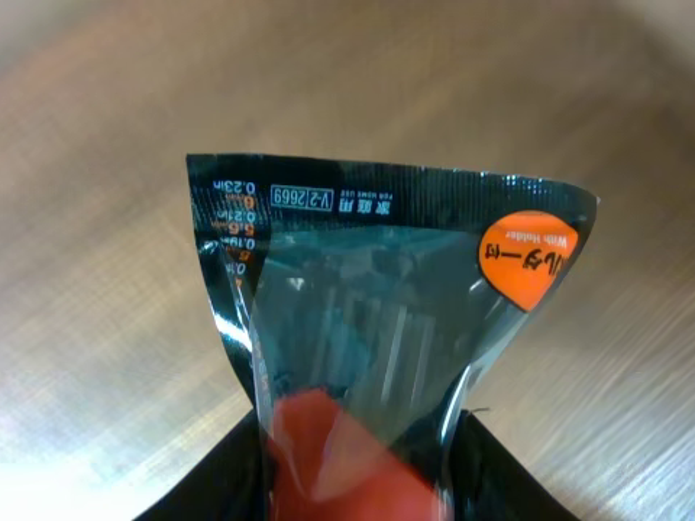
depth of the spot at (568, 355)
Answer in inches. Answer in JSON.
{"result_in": 10.4}
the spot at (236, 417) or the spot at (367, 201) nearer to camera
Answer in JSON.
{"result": "spot at (367, 201)"}
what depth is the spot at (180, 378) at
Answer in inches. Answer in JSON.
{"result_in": 10.5}
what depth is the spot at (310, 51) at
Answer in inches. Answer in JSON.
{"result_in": 11.8}
